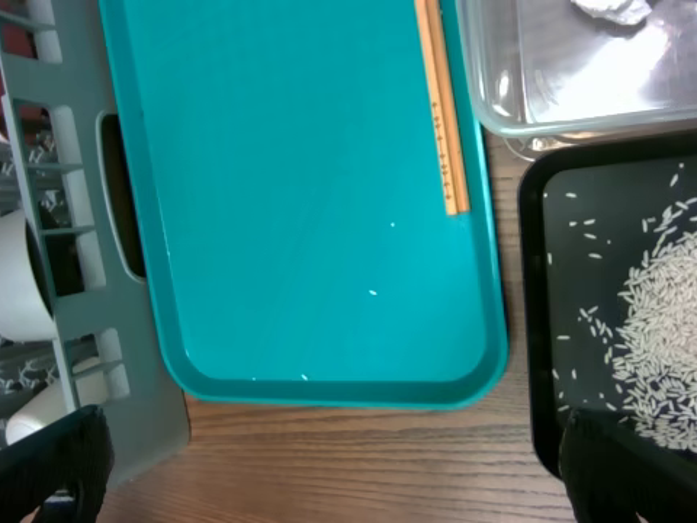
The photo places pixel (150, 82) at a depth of 0.407 m.
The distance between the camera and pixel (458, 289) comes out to 0.315 m.
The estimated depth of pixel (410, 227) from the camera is 0.324 m.
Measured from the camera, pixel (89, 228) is 0.382 m away.
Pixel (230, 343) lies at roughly 0.407 m from the camera.
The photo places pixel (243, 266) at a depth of 0.390 m.
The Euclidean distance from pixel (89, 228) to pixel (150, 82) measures 0.139 m.
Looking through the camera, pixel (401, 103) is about 0.316 m away.
